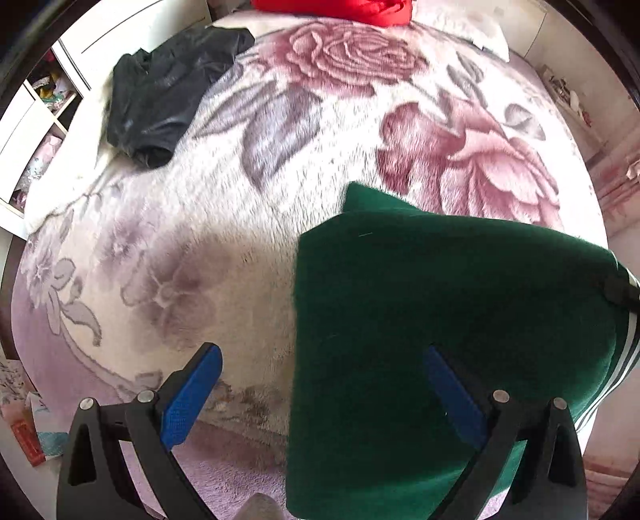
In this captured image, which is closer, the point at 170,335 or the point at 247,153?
the point at 170,335

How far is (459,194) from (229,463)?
45.7 centimetres

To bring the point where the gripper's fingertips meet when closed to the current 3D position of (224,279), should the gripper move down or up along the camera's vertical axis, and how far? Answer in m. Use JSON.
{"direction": "up", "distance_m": 0.027}

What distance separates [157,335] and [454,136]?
53.4 centimetres

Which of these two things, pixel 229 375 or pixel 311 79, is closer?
pixel 229 375

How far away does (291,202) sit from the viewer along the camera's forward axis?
0.280m

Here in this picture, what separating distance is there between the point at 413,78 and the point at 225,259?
0.528 m

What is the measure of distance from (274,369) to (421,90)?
554 mm

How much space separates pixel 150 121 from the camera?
0.870 ft

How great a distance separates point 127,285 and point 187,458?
23.2cm

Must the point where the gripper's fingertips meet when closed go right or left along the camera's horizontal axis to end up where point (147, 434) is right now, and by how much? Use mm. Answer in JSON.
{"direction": "left", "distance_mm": 50}

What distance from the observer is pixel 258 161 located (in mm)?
297

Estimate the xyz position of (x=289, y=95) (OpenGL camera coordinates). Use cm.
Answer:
(-5.7, 30.5, -33.8)

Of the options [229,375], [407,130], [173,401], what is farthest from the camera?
[407,130]

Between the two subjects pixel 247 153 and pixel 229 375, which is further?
pixel 247 153

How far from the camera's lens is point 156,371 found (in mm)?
223

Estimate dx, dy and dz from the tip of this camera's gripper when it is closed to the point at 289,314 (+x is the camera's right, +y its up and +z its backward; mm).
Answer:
(-33, -9, -116)

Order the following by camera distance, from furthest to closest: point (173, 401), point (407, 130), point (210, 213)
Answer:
point (407, 130)
point (210, 213)
point (173, 401)

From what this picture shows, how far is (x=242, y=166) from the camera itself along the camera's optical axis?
0.294 metres

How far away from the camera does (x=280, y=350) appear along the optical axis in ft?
0.779

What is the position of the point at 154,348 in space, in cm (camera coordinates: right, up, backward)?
(-19.7, -9.0, -22.9)

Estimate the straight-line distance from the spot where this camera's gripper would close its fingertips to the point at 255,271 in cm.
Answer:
15.0

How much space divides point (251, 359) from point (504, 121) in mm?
688

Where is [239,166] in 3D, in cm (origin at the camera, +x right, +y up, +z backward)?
(-11.0, 14.2, -29.4)

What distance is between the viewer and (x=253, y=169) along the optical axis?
293mm

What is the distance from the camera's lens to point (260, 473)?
0.199 metres

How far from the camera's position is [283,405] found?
0.223 m
